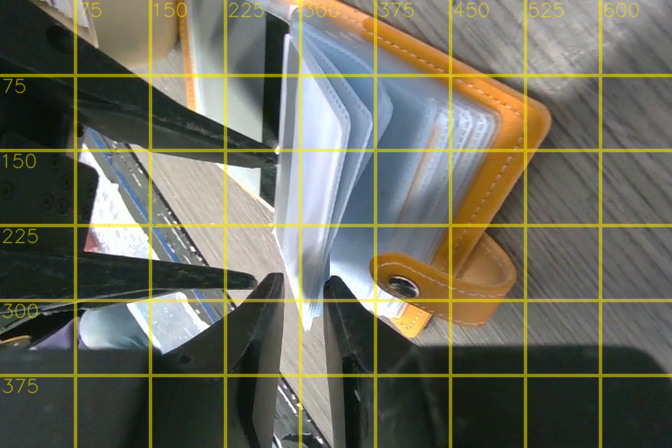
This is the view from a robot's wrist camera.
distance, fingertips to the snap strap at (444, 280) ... 5cm
